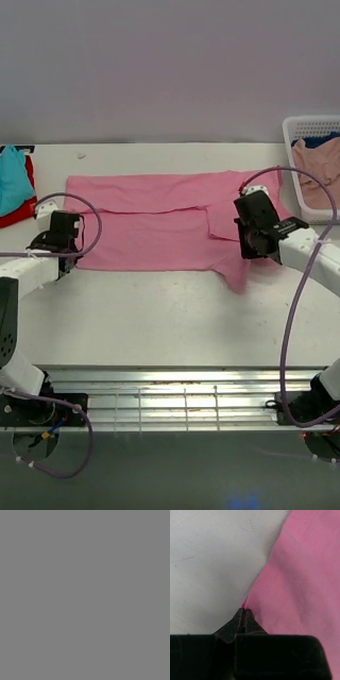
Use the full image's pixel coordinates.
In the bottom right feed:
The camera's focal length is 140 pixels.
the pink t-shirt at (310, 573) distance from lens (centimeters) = 14
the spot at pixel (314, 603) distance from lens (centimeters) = 15
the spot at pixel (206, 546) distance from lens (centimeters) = 15
